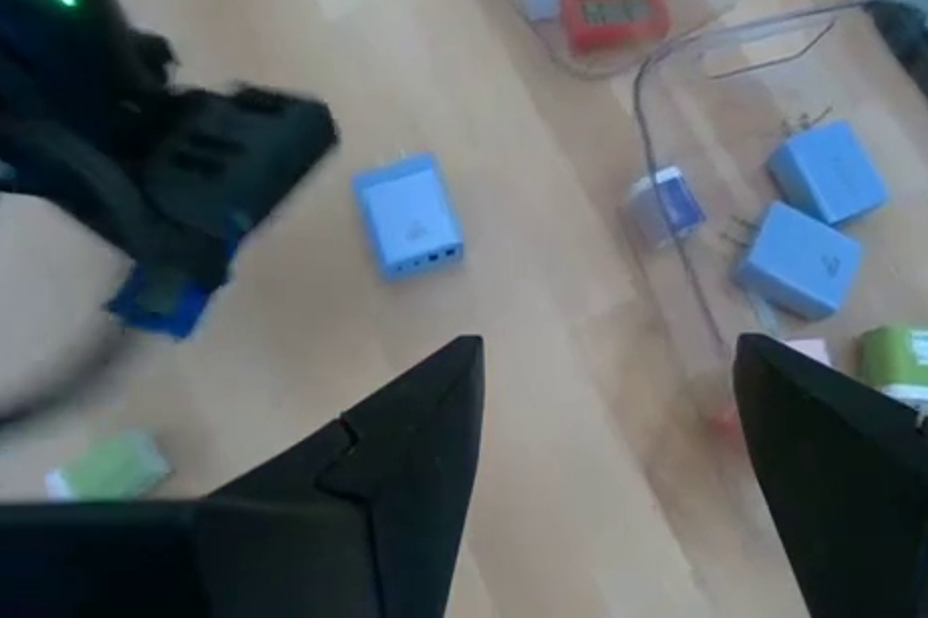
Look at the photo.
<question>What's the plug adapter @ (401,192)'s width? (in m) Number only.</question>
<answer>0.05</answer>
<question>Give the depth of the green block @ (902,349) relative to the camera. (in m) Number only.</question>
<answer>0.34</answer>
